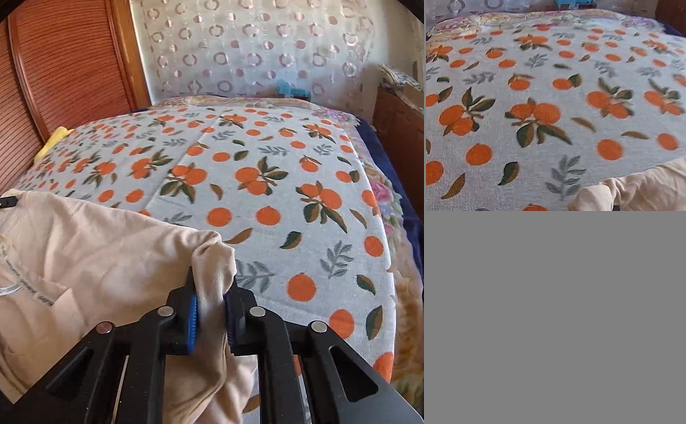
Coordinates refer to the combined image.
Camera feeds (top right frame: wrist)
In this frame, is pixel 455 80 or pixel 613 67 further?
pixel 613 67

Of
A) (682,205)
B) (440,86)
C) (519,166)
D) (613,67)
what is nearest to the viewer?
(682,205)

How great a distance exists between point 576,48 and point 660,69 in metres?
0.113

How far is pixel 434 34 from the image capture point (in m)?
0.960

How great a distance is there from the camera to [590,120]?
189mm

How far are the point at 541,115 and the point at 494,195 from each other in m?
0.079

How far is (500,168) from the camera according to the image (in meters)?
0.150

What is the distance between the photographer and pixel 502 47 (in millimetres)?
294

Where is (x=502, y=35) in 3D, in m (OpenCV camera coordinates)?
(-0.082, -0.106, 0.327)

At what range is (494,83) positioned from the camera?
229mm

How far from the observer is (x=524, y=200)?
0.432 ft

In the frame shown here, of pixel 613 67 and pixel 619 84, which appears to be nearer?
pixel 619 84

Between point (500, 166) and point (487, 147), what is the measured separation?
0.021 metres

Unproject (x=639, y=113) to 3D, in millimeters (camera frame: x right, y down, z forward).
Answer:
(75, 6, 201)

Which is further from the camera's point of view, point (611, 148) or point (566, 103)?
point (566, 103)

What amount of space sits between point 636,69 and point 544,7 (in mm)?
1822

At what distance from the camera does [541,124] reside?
0.184 meters

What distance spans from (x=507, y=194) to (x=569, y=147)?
0.057m

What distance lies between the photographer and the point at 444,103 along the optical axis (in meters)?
0.204

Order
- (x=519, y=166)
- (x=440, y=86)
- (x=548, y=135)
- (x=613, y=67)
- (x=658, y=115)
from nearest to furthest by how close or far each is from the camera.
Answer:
(x=519, y=166), (x=548, y=135), (x=658, y=115), (x=440, y=86), (x=613, y=67)

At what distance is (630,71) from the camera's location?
261mm

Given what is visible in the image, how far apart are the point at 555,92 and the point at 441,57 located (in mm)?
173

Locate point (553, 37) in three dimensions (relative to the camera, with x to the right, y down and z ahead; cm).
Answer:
(-0.6, -10.0, 32.5)
